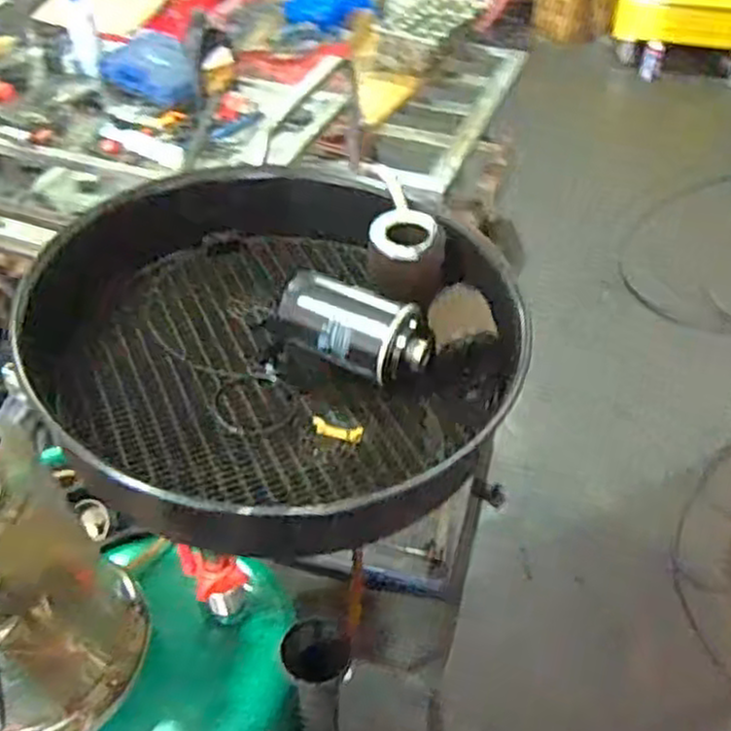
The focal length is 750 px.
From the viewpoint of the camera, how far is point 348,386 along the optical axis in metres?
0.688

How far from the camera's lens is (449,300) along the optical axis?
716mm

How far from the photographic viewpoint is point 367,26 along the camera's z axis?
8.409 feet

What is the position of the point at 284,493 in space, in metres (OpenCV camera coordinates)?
(-0.065, 0.104, 0.605)

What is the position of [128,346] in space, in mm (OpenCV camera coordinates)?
(-217, -16, 708)

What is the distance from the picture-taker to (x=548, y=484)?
200.2 centimetres

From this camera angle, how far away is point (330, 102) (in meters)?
1.943

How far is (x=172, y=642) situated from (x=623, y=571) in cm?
124.2

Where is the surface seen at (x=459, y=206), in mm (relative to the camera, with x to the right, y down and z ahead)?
(338, -559, 2685)

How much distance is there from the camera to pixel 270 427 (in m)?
0.657

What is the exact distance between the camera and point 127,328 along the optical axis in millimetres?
727

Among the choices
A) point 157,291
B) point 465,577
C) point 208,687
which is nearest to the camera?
point 157,291

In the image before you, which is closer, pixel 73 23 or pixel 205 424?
pixel 205 424

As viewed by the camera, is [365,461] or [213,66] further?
[213,66]

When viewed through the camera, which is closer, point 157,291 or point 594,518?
point 157,291

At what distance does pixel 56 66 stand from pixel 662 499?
76.69 inches

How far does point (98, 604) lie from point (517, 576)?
1236 mm

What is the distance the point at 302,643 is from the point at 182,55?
1.582 meters

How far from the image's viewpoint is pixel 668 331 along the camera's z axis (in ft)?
8.694

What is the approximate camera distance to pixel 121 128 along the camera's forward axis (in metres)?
1.672

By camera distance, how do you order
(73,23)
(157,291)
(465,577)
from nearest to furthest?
(157,291) < (465,577) < (73,23)

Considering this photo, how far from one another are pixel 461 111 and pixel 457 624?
160.8 centimetres

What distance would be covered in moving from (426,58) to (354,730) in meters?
1.993
